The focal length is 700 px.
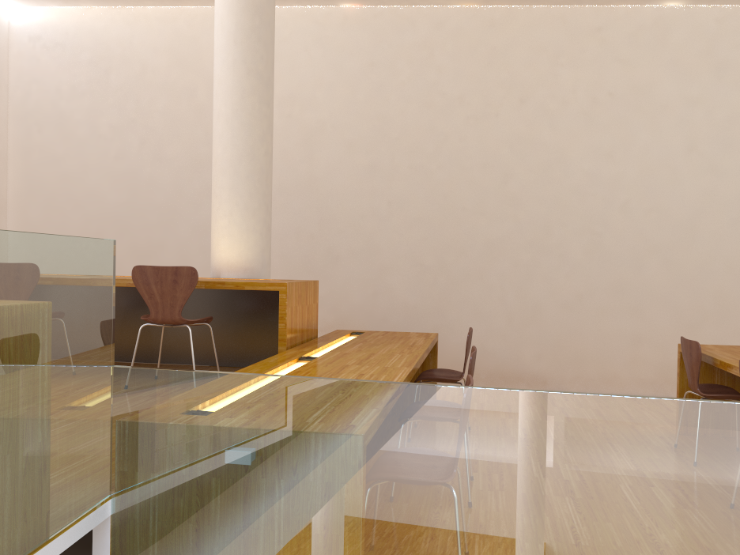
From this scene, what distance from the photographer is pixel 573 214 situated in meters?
6.18

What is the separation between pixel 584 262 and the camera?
6.17 meters

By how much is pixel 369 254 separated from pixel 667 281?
263cm

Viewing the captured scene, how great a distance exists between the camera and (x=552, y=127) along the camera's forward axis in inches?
244

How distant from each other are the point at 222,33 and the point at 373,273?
2.54m

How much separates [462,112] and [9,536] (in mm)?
5429

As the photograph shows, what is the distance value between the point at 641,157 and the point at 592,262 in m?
0.99

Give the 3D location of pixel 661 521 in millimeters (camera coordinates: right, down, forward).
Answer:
(720, 603, 1726)

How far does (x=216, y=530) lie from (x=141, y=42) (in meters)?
5.95

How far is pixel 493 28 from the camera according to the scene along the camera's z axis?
247 inches

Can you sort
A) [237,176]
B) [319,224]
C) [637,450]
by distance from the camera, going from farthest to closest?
[319,224]
[237,176]
[637,450]

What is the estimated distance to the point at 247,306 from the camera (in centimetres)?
479

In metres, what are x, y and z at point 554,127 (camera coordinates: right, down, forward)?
(1.63, -1.33, 6.20)

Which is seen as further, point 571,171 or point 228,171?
point 571,171

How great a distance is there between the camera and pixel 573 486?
1775mm

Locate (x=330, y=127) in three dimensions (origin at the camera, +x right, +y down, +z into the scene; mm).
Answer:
(-364, -1394, 6531)

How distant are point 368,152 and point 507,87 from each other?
138cm

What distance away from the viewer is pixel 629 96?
20.0 feet

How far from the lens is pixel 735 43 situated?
5951 mm

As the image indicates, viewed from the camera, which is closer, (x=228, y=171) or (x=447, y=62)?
(x=228, y=171)

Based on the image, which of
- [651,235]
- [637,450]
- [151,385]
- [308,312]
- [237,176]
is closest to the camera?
[637,450]

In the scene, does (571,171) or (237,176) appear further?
(571,171)

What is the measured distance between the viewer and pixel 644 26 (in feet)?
19.9
